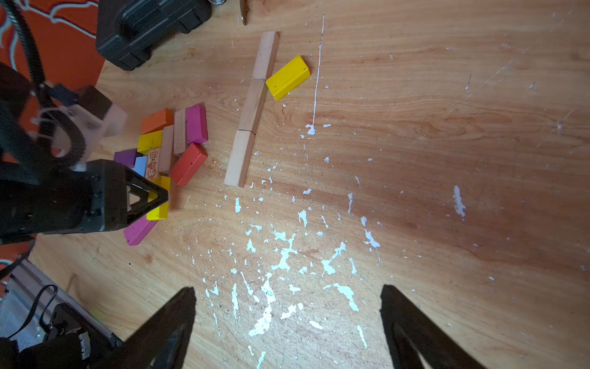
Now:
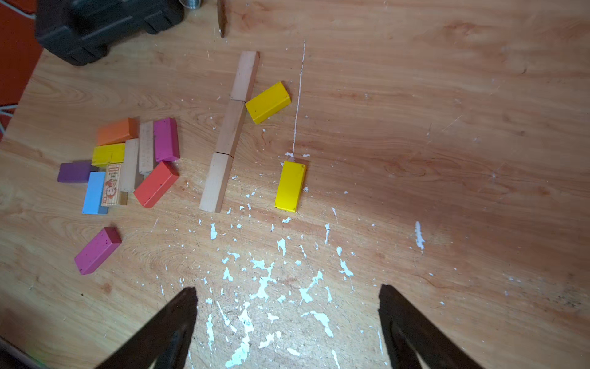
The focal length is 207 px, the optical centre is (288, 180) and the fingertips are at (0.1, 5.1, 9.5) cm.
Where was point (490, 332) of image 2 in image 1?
[561, 316]
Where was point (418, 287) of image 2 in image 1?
[459, 259]
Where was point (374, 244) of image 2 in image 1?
[403, 213]
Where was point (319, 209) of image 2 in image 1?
[341, 179]
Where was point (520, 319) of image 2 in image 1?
out of view
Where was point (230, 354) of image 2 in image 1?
[253, 323]
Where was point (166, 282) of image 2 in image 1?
[196, 253]
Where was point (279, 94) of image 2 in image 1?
[298, 67]
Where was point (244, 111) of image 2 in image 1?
[265, 88]
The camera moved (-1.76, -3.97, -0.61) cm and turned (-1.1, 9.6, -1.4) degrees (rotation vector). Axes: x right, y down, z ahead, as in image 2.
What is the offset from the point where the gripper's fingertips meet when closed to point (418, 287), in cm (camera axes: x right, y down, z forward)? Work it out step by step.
In image 1: (459, 259)
Lens distortion: small, but non-square pixels can throw off triangulation
Estimated depth ≈ 22.7 cm
Right of the camera ≈ 14.3 cm
Down from the camera ≈ 11.0 cm
Offset = (right, down, depth) - fingertips = (14.3, 11.0, 22.7) - (0.1, 5.1, 9.5) = (14.2, 5.9, 13.2) cm
Is that point where the fingertips would close? no
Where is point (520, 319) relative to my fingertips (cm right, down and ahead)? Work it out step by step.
In image 1: out of view, so can't triangulate
Estimated depth ≈ 20.6 cm
Right of the camera ≈ 23.1 cm
Down from the camera ≈ 13.0 cm
Offset = (right, down, depth) - fingertips = (23.1, 13.0, 20.6) - (0.1, 5.1, 9.5) = (23.0, 7.9, 11.1) cm
Is that point where the fingertips would close? no
